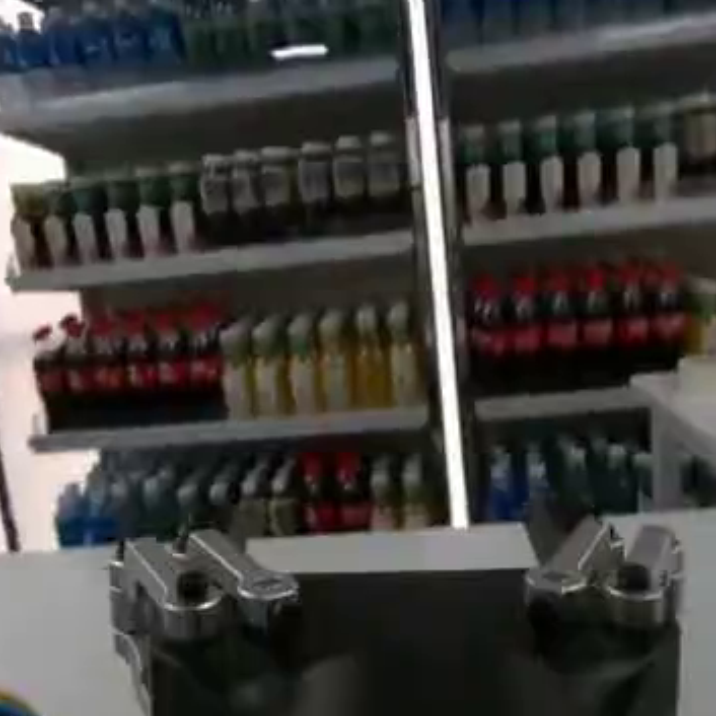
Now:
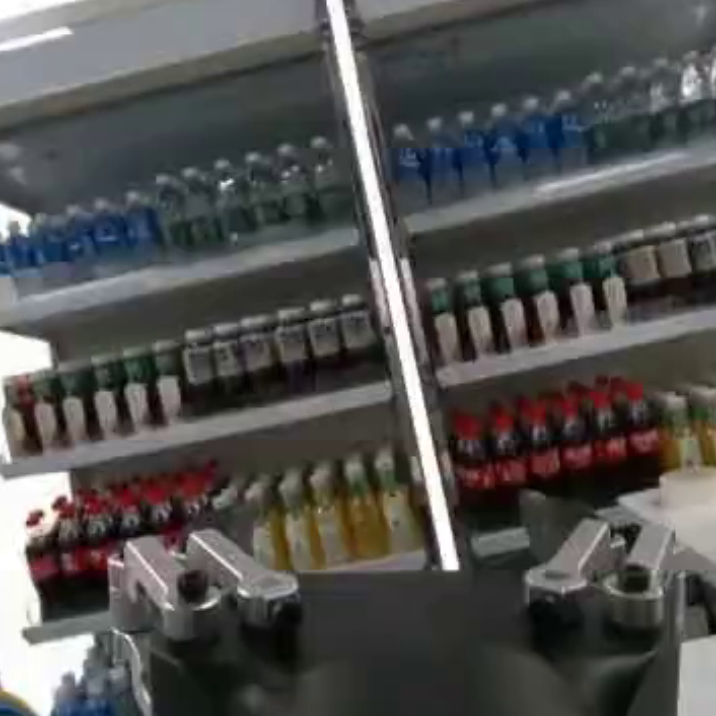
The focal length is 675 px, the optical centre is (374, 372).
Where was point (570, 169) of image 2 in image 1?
[642, 15]
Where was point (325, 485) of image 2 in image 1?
[334, 333]
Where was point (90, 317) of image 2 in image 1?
[105, 130]
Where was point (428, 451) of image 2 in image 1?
[443, 310]
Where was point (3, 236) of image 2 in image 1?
[13, 29]
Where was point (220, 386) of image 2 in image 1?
[235, 219]
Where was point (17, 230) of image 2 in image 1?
[29, 24]
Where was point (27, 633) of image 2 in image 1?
[32, 442]
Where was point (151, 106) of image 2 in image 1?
out of view
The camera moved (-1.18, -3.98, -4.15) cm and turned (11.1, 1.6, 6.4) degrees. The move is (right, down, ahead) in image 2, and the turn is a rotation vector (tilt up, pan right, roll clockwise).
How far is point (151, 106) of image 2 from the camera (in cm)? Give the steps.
Same point in image 1: out of view, so can't triangulate
Depth by eye ≈ 145.2 cm
